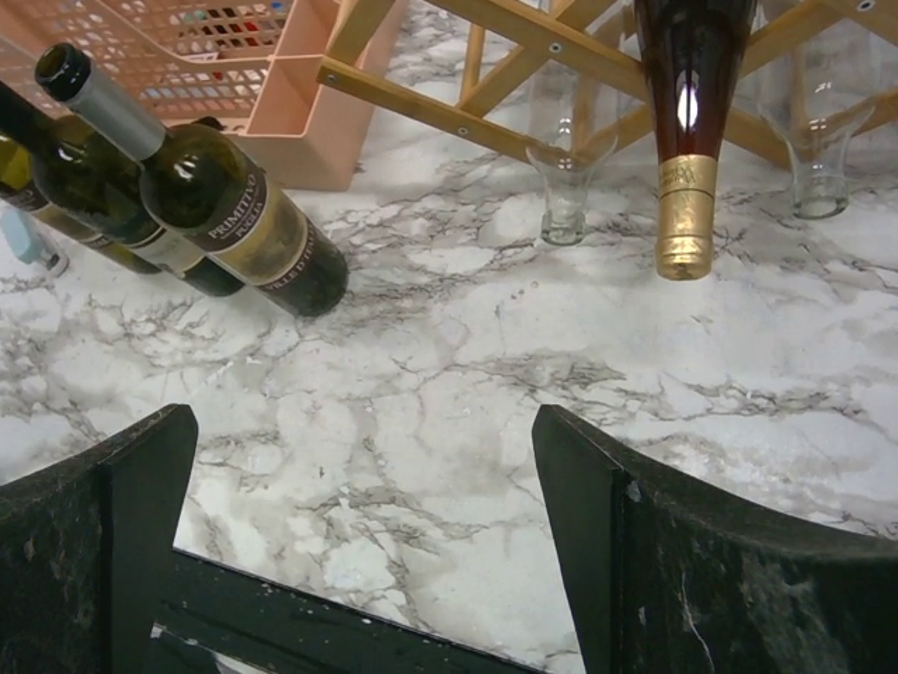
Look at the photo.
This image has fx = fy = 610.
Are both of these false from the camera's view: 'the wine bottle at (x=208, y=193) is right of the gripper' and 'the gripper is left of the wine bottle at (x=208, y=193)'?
Yes
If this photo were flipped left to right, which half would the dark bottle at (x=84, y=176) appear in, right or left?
Right
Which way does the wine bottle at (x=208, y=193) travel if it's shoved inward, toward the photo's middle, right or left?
Right
